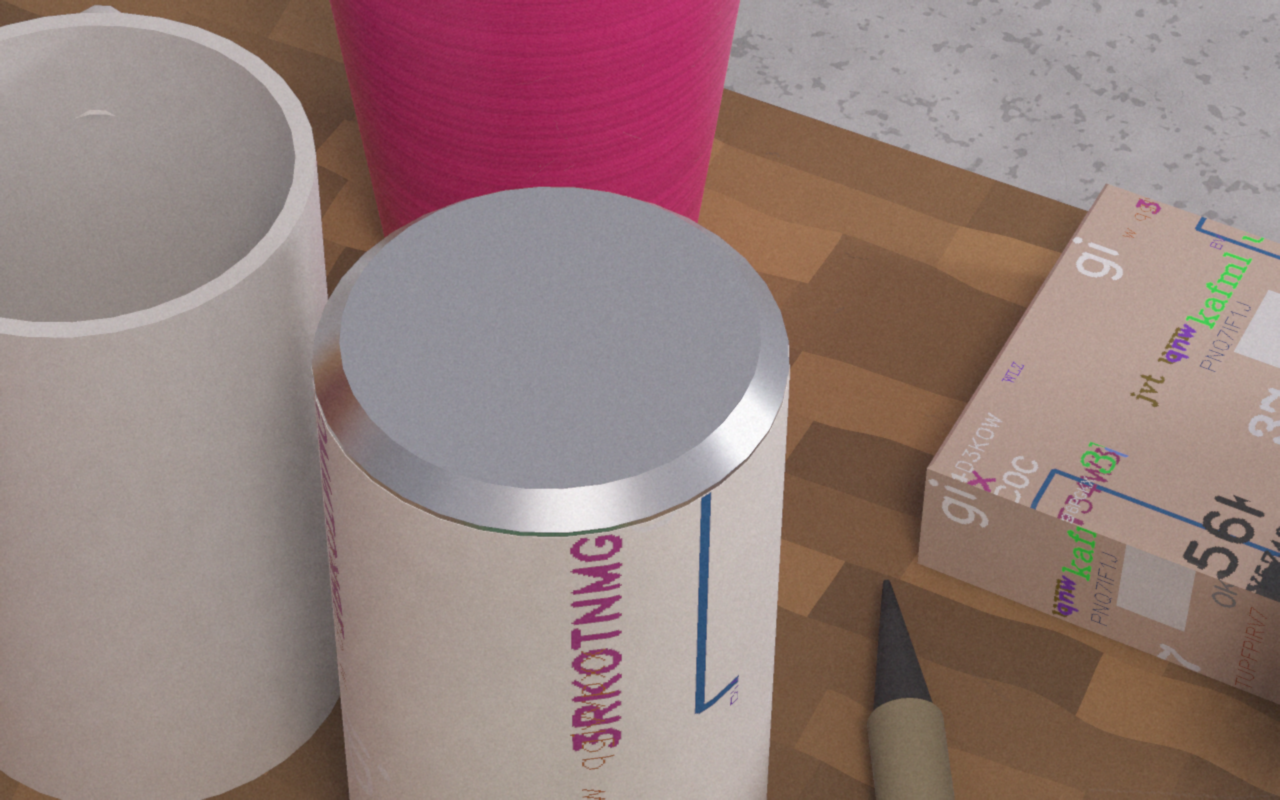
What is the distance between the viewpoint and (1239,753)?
589 mm

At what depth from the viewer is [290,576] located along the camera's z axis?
559 millimetres

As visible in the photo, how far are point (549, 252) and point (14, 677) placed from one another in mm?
126

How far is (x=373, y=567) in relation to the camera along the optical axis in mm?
487

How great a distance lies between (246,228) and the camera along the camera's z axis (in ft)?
1.856

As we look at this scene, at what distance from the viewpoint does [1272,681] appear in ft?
1.943

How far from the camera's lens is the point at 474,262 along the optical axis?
494 millimetres

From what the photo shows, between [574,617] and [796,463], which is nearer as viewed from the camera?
[574,617]

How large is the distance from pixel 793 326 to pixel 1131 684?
0.101 meters

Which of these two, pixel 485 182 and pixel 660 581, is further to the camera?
pixel 485 182

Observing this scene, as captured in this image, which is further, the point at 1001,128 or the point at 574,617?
the point at 1001,128

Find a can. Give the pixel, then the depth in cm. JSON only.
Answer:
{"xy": [553, 503], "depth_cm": 46.5}

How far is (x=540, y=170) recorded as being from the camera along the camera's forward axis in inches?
24.02

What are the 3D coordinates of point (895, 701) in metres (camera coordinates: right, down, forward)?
(0.042, 0.050, 0.580)

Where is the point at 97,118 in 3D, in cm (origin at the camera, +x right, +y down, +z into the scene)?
(-8.6, -4.5, 55.8)

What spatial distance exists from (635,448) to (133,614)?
0.361 feet

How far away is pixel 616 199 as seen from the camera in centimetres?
50.3

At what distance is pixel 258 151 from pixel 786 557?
5.04 inches
